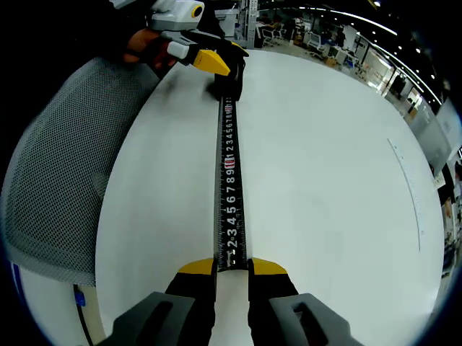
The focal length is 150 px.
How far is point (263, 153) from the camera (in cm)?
17.6
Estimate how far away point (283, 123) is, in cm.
20.2
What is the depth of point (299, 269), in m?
0.121
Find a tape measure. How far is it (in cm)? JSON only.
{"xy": [229, 226], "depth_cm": 11.8}
